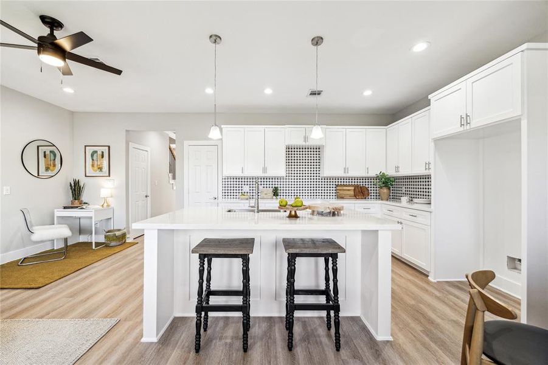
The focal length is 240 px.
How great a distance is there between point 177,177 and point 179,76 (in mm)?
2355

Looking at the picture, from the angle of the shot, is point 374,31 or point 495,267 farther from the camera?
point 495,267

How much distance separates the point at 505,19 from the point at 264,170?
364cm

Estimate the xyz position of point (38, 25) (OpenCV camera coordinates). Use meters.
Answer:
(-2.21, -1.47, 2.29)

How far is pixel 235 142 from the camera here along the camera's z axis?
4754 millimetres

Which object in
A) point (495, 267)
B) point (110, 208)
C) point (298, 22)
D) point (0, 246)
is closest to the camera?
point (298, 22)

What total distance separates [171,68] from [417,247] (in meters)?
4.16

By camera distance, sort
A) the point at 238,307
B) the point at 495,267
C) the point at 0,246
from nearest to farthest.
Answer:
the point at 238,307, the point at 495,267, the point at 0,246

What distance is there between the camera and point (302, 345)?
6.29ft

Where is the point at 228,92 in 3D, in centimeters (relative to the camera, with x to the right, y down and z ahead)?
(-73, -146, 395)

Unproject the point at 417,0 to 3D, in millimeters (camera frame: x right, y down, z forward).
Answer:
(1153, -1463, 1961)

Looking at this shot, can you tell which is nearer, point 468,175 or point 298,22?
point 298,22

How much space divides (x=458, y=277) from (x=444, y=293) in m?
0.58

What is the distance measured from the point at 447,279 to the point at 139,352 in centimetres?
357

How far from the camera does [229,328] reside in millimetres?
2152

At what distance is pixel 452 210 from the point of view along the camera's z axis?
10.5 feet

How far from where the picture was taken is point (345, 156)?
4.80 meters

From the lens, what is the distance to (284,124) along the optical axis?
512 centimetres

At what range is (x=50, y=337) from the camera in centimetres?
197

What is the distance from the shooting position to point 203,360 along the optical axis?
1749mm

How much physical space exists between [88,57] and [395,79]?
3976 millimetres

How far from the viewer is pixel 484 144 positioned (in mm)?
3148
